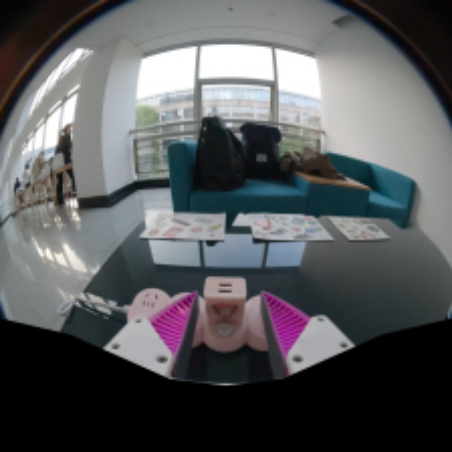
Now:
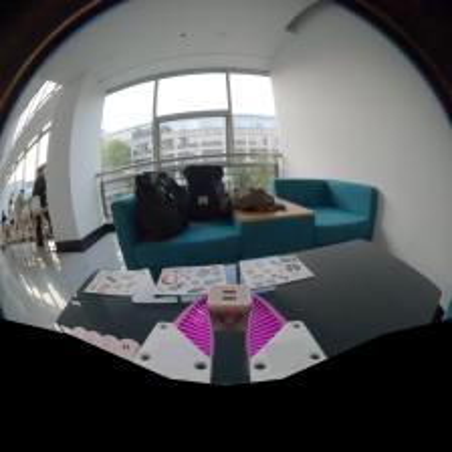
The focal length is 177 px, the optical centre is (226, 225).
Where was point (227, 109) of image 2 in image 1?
[273, 80]
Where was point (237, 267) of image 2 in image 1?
[328, 220]
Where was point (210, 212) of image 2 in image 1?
[267, 172]
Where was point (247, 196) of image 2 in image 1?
[313, 159]
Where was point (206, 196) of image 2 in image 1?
[265, 155]
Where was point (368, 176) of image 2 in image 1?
[408, 169]
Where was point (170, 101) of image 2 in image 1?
[214, 66]
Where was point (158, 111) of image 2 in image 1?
[200, 74]
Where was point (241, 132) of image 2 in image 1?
[285, 103]
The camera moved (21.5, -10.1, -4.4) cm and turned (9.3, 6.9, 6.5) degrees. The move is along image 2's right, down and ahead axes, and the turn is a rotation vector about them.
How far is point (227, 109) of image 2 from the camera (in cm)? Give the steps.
Same point in image 1: (273, 80)
Lens distortion: too large to triangulate
Depth: about 249.4 cm
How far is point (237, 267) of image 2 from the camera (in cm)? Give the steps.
Same point in image 1: (328, 220)
Lens distortion: too large to triangulate
Depth: about 55.0 cm
